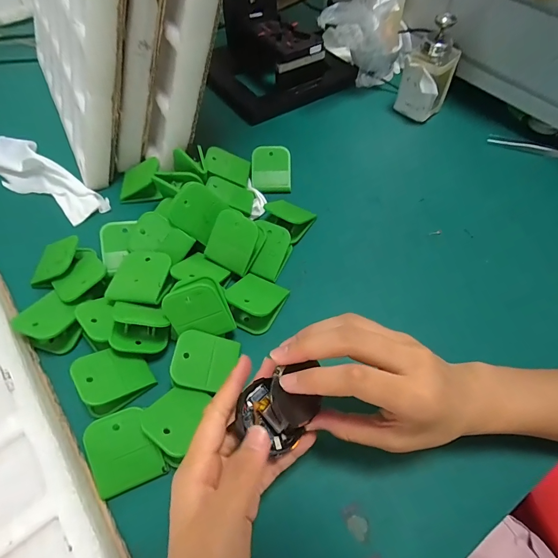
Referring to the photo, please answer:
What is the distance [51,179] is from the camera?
1.428 feet

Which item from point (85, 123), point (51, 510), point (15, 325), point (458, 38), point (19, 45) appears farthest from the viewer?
point (19, 45)

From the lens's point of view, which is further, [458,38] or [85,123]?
[458,38]

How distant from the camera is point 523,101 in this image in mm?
455

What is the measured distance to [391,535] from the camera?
239 millimetres

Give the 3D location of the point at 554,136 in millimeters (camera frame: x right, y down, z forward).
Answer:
(361, -186, 452)

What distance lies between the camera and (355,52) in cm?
52.8

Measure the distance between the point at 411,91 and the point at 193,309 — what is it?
0.413 meters

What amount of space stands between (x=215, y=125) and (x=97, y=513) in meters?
0.444

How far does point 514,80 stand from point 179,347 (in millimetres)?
526

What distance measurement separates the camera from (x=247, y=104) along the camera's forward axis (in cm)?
50.3

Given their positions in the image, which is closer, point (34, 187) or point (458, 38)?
point (34, 187)

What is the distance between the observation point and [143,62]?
36.8 centimetres

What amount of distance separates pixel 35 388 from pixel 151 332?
9.4 centimetres

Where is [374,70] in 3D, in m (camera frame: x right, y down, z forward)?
(0.144, -0.312, 0.530)

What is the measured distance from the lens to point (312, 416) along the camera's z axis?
0.227 meters

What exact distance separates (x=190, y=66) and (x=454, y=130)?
1.162ft

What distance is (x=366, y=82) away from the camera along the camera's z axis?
54.3 centimetres

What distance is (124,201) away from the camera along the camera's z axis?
0.419m

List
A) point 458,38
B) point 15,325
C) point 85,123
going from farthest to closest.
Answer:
1. point 458,38
2. point 85,123
3. point 15,325

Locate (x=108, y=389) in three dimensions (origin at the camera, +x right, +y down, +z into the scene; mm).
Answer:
(-136, 88, 281)

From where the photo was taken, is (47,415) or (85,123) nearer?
(47,415)

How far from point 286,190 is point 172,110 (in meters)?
0.149
